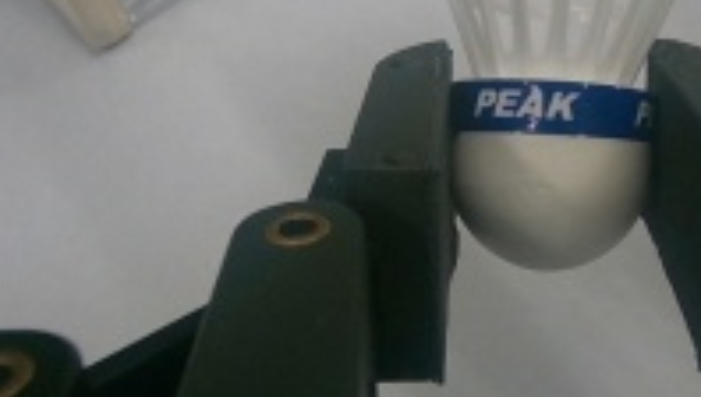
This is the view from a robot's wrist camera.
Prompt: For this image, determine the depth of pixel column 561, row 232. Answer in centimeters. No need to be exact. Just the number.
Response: 8

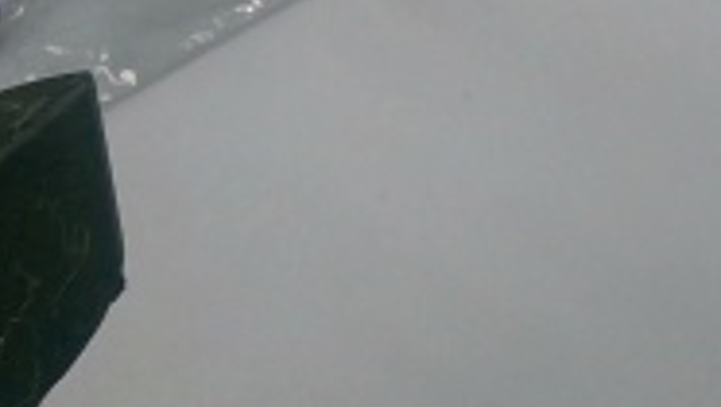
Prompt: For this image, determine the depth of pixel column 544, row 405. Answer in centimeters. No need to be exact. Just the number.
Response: 21

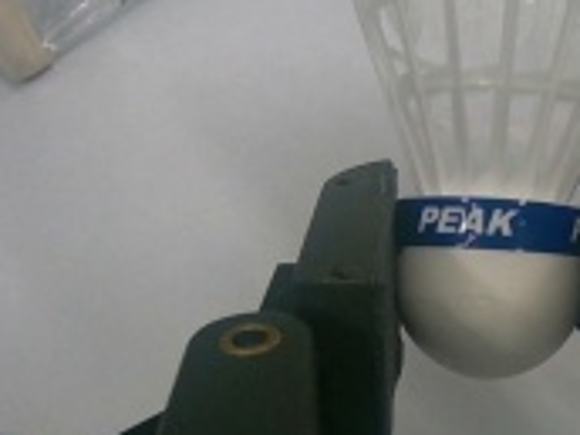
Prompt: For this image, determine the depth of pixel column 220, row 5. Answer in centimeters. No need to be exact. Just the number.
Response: 21

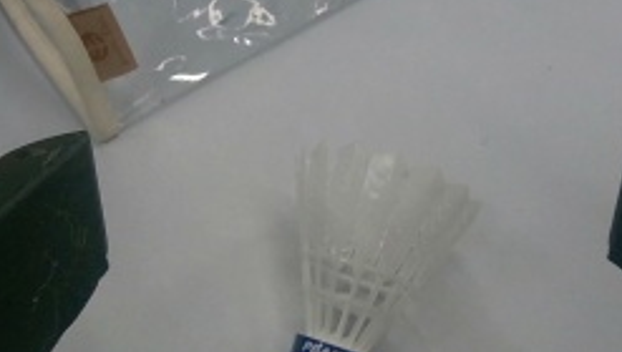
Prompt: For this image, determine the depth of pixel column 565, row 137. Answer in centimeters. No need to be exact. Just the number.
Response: 23

